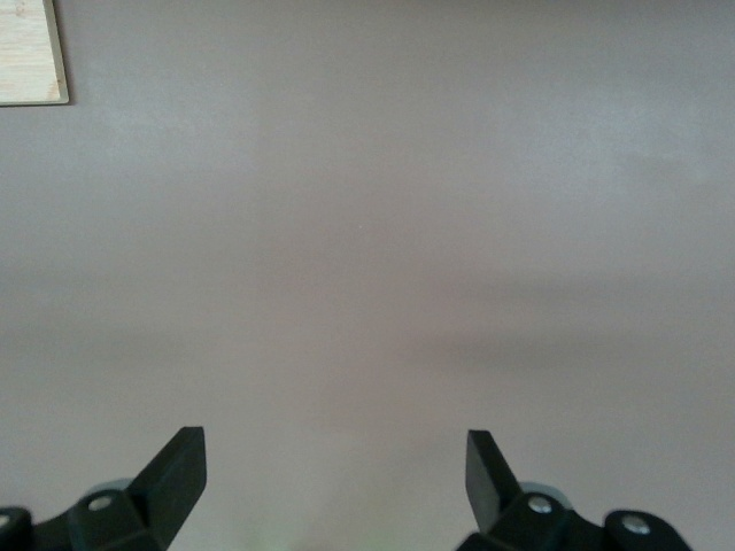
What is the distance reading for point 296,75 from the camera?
1.726 ft

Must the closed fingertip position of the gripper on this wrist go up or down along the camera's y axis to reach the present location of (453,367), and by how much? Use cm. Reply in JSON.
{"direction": "down", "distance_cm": 6.5}

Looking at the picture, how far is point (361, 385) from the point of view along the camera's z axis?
61.3cm

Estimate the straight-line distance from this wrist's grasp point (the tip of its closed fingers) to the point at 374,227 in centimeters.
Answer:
42.3

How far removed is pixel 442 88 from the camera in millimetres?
537

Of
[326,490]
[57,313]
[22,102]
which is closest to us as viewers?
[22,102]

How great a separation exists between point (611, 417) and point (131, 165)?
2.405ft

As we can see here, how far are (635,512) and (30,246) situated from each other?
0.672 meters

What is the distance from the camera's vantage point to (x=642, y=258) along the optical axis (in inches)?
23.32

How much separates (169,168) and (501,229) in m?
0.423

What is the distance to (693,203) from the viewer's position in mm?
579

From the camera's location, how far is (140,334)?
0.584 meters

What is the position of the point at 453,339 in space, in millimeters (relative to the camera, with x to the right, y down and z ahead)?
(112, 84, 604)

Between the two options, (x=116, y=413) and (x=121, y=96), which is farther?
(x=116, y=413)

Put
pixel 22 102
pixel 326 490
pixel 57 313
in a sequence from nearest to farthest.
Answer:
pixel 22 102 → pixel 57 313 → pixel 326 490

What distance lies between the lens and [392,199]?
562mm

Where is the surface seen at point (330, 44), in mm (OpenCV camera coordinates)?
(-47, -275, 521)

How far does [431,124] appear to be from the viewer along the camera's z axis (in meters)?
0.545

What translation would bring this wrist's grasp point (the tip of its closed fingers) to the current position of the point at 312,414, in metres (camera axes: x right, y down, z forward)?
(-0.069, 0.132, 0.455)

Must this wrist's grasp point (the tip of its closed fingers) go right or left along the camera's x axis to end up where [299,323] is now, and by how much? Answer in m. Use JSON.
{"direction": "left", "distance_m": 0.084}

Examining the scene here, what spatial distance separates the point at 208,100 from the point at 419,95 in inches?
9.98

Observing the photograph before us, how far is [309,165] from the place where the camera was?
0.549m

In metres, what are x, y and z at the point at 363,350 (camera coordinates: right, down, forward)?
(-0.009, 0.099, 0.602)

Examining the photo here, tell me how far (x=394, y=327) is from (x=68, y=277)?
1.396ft

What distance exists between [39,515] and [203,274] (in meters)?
0.437

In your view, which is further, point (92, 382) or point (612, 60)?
point (92, 382)
